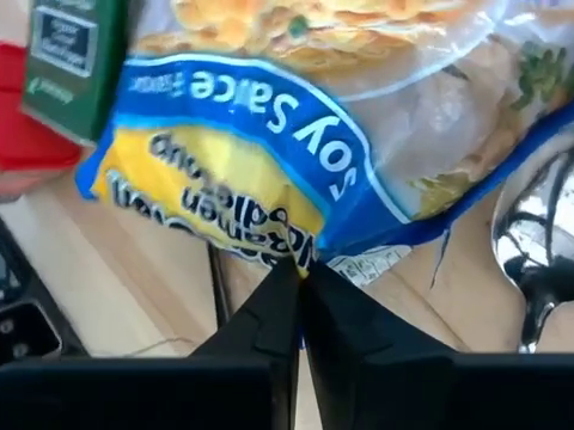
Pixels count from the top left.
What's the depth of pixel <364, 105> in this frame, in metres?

0.081

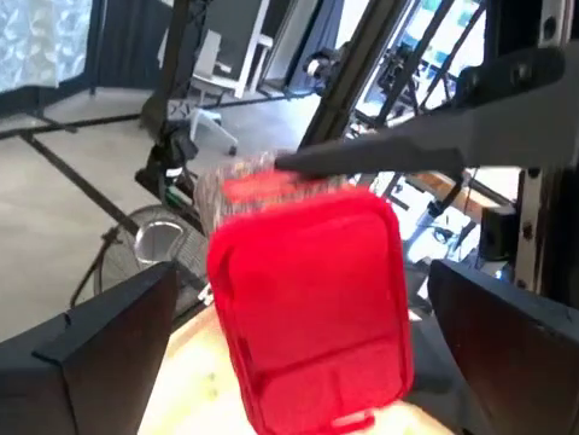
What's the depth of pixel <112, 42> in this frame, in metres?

2.526

